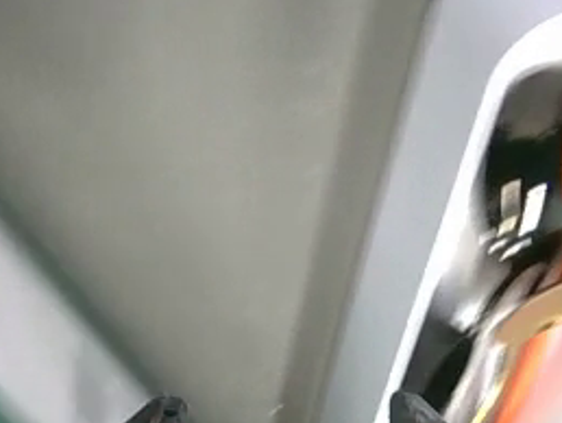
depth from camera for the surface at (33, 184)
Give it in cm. Estimated at 21.3cm.
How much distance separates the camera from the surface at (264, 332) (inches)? It's roughly 10.3in from the lens.
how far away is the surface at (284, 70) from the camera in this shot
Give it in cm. Somewhere near 21.3cm.
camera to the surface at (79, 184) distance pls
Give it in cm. Maybe 21.7cm.
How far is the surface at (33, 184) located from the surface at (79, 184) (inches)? It comes to 0.4in.
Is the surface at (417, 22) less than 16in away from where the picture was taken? Yes
